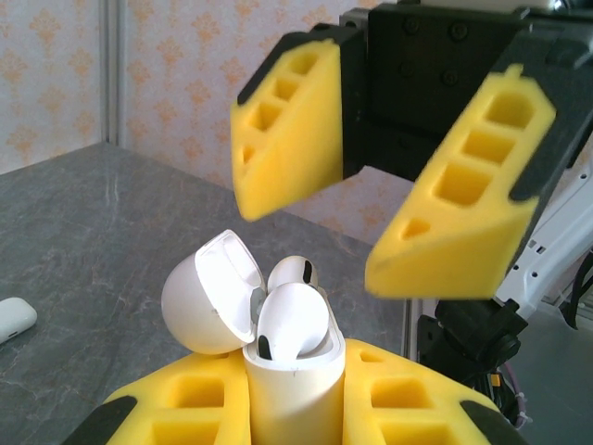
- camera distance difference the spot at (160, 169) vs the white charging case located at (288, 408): 700 mm
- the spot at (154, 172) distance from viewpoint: 744 mm
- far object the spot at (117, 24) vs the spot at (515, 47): the spot at (117, 24)
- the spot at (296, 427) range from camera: 67 mm
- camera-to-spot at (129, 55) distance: 761 mm
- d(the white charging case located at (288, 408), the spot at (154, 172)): 747 mm
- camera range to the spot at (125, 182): 689 mm
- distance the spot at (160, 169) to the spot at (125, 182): 94 mm
